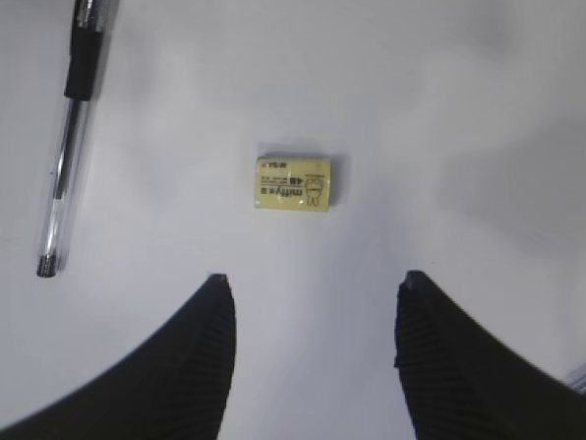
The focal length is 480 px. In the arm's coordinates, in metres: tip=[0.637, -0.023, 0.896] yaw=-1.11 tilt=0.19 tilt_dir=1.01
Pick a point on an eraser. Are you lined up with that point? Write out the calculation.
Eraser: at (293, 183)
Going straight down, the gripper lands at: (328, 192)
Gap right in the picture ≈ -0.015 m
Gap up in the picture ≈ 0.004 m
Picture right, in the arm's axes = (cos(yaw), sin(yaw)) = (cos(-1.11), sin(-1.11)) = (0.445, -0.896)
Picture up, in the arm's axes = (-sin(yaw), cos(yaw)) = (0.896, 0.445)
Move = gap right · picture right + gap up · picture up = -0.015 · (0.445, -0.896) + 0.004 · (0.896, 0.445) = (-0.003, 0.015) m
Goal = tip + move = (0.637, -0.023) + (-0.003, 0.015) = (0.634, -0.008) m
Length of the move = √((-0.003)² + 0.015²) = 0.015 m
Lined up (within 0.02 m)? 0.015 < 0.02, so yes
